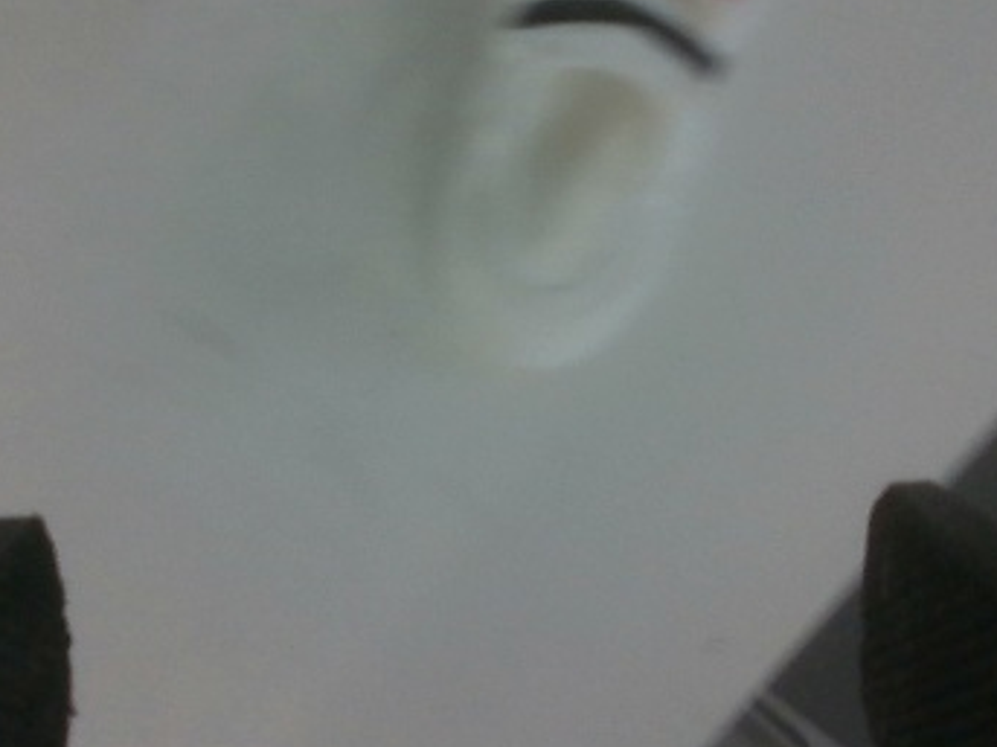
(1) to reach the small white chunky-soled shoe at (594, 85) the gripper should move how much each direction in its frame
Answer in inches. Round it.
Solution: right by 1 inch, up by 0 inches, forward by 6 inches
